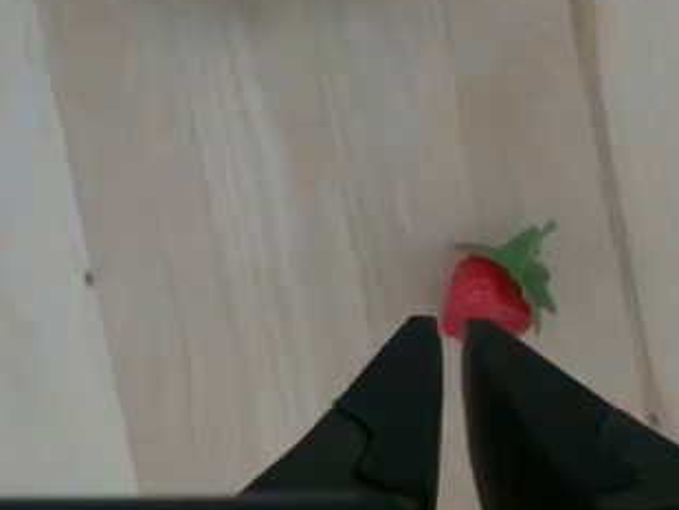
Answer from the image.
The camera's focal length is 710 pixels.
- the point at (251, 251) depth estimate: 25.3 centimeters
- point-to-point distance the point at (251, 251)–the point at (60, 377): 8.0 centimeters
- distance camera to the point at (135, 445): 25.8 centimeters
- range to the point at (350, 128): 25.0 centimeters
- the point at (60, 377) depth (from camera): 25.8 centimeters
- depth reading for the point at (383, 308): 25.2 centimeters
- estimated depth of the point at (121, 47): 25.2 centimeters
